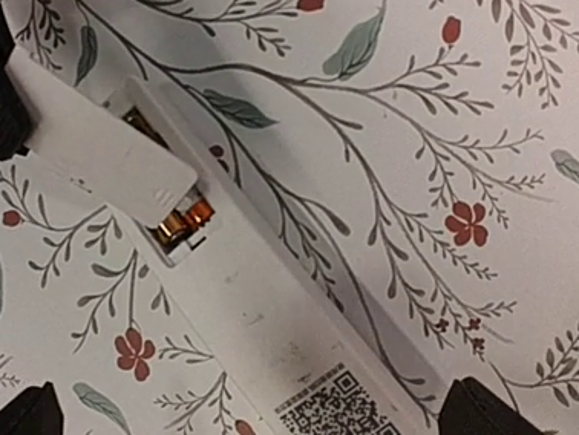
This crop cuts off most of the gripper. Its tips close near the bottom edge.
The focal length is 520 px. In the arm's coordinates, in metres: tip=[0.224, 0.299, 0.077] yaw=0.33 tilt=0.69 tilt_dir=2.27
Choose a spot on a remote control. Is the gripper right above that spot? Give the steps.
Remote control: at (279, 342)
Where the gripper would land: (297, 366)
Gap right in the picture ≈ -0.005 m
Gap up in the picture ≈ 0.007 m
Picture right, in the arm's axes = (cos(yaw), sin(yaw)) = (cos(0.33), sin(0.33)) = (0.946, 0.324)
Picture up, in the arm's axes = (-sin(yaw), cos(yaw)) = (-0.324, 0.946)
Move = gap right × picture right + gap up × picture up = -0.005 × (0.946, 0.324) + 0.007 × (-0.324, 0.946) = (-0.007, 0.005) m
Goal = tip + move = (0.224, 0.299) + (-0.007, 0.005) = (0.217, 0.304) m
Distance to move = √((-0.007)² + 0.005²) = 0.009 m
Lined up (within 0.02 m)? 0.009 < 0.02, so yes
